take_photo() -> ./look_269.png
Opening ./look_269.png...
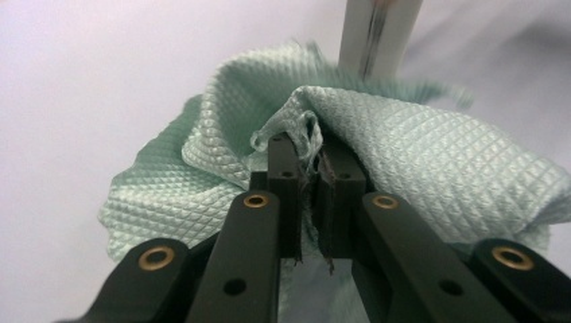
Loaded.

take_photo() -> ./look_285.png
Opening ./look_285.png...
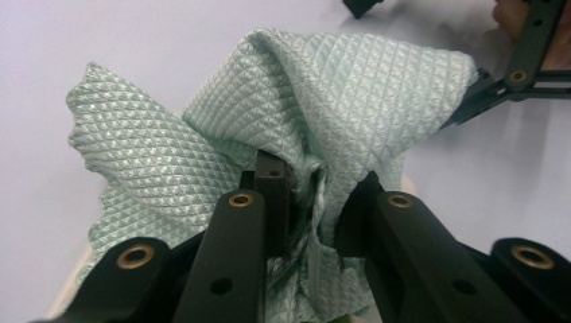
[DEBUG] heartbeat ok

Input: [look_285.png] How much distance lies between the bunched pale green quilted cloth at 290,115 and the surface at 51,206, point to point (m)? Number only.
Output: 0.126
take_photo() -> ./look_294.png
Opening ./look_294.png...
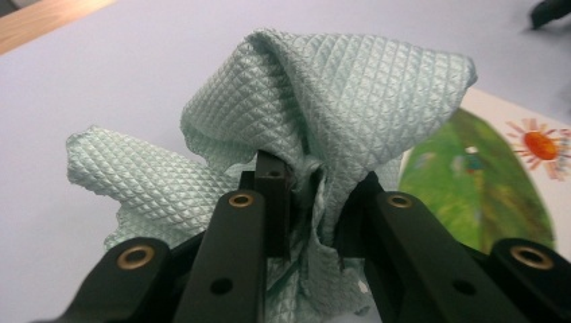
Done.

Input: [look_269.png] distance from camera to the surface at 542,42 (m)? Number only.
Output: 0.245
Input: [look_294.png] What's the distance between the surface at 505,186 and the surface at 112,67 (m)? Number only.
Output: 0.312
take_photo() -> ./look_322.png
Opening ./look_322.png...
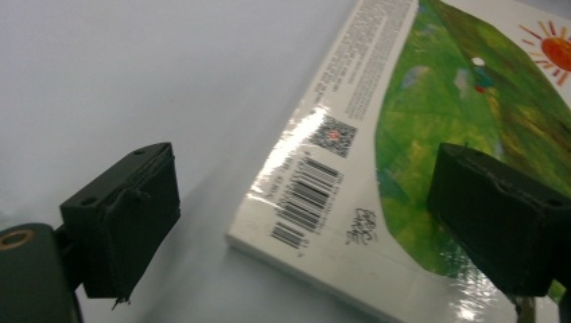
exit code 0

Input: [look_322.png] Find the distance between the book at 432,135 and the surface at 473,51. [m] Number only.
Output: 0.059
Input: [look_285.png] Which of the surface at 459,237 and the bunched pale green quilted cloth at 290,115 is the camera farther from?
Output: surface at 459,237
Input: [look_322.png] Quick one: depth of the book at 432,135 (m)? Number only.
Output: 0.113
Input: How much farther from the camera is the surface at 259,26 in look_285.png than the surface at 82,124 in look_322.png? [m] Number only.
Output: 0.077
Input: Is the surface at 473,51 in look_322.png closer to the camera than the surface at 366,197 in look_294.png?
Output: No.
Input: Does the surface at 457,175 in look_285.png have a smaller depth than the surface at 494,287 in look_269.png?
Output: No.
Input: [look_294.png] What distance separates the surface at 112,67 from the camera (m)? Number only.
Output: 0.251
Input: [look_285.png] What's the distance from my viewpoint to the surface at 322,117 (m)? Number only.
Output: 0.076
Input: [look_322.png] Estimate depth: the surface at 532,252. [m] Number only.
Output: 0.060
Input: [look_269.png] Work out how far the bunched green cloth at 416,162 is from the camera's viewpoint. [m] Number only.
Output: 0.106
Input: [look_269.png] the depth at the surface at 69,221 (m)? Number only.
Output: 0.158
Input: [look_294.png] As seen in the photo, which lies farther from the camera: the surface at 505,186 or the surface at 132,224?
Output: surface at 505,186
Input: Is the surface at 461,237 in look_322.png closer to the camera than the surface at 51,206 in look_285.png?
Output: Yes.
